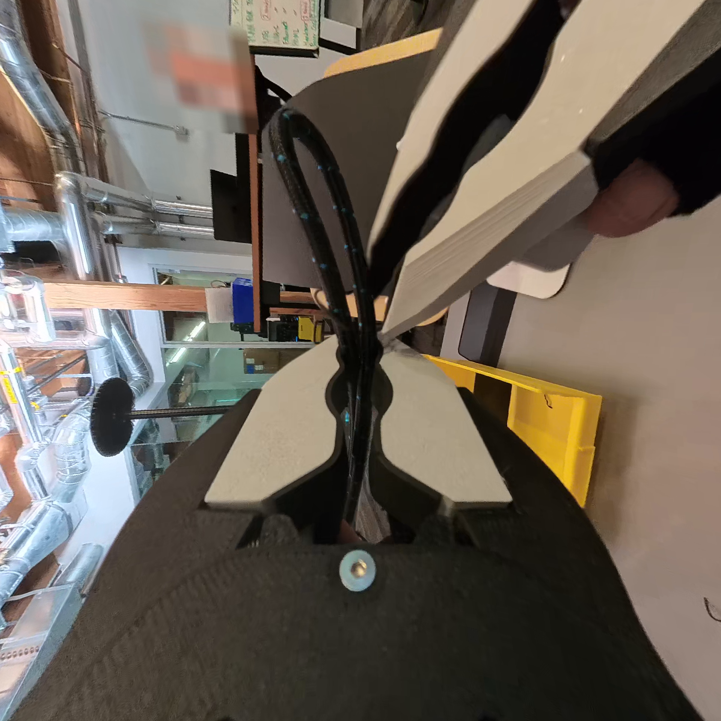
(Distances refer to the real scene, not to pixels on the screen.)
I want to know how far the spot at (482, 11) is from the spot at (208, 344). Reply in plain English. roughly 425 cm
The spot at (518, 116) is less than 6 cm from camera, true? No
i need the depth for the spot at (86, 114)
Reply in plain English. About 312 cm.
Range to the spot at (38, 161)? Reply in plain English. About 283 cm.
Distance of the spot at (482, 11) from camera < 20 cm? Yes
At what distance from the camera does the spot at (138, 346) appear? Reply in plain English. It's about 342 cm away.
